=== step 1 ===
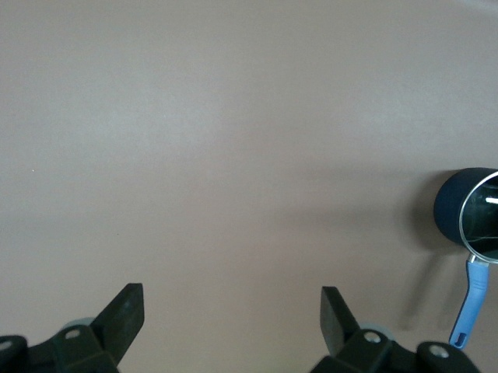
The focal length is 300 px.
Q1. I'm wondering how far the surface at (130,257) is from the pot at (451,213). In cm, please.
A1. 62.3 cm.

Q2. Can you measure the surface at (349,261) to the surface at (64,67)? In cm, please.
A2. 67.4 cm.

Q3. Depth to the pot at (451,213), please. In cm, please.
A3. 53.8 cm.

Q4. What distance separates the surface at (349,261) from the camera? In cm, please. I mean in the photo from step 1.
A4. 61.9 cm.

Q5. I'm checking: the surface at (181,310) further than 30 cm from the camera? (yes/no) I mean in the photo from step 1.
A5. Yes.

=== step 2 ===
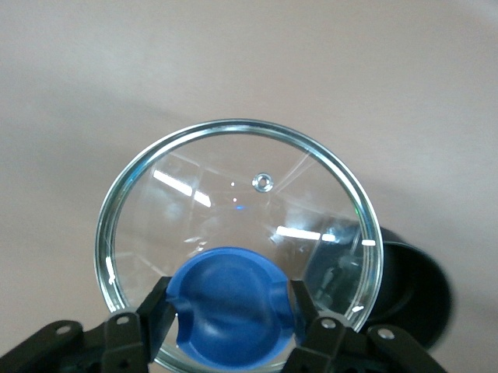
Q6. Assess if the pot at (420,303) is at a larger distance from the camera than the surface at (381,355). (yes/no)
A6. Yes.

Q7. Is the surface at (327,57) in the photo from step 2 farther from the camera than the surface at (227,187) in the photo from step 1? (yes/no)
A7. No.

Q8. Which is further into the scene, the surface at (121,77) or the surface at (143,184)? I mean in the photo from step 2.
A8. The surface at (121,77).

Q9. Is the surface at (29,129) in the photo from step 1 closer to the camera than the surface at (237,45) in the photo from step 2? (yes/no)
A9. No.

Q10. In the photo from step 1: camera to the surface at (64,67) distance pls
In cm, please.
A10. 56.3 cm.

